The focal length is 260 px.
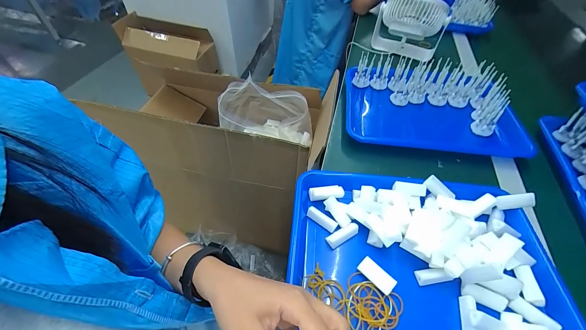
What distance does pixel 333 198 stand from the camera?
37.8cm

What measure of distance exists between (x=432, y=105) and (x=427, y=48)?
28.6 cm

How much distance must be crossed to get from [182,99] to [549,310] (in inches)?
42.63

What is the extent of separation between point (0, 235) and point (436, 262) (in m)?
0.391

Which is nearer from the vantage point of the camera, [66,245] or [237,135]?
[66,245]

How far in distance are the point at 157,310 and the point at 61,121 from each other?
183 millimetres

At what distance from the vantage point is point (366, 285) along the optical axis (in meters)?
0.321

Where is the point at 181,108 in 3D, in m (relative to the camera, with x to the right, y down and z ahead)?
(-0.438, -0.222, 1.014)

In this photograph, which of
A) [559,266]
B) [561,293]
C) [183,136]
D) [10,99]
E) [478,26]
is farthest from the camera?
[478,26]

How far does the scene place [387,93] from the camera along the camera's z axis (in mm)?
597

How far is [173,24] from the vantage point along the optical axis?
57.35 inches

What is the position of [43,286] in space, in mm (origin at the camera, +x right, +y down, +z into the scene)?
(-155, 75, 160)

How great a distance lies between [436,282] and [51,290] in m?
0.375

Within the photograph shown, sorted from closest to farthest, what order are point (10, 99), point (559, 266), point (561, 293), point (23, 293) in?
point (23, 293), point (10, 99), point (561, 293), point (559, 266)

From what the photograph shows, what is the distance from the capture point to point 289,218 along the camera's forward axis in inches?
31.46

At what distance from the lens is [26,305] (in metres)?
0.160

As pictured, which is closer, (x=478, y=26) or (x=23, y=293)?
(x=23, y=293)

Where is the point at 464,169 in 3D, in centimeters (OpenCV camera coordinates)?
(30.8, 0.8, 46.2)

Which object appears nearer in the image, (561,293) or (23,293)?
(23,293)

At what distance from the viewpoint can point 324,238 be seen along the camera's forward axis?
362mm

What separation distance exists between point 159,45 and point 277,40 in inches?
57.63

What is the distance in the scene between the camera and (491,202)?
1.235ft

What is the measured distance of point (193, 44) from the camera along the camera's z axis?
137.0cm
